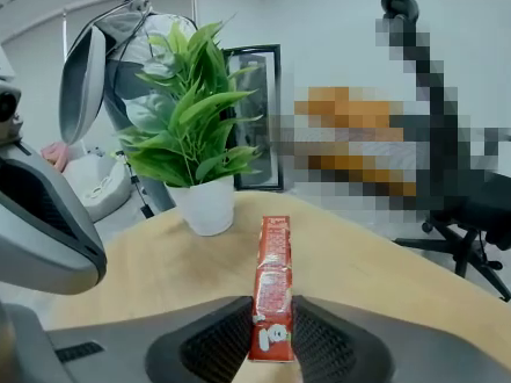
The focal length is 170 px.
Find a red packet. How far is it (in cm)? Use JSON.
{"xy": [271, 289], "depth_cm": 11.3}
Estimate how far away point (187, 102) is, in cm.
15.7
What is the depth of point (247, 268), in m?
0.223
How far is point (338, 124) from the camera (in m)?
1.627
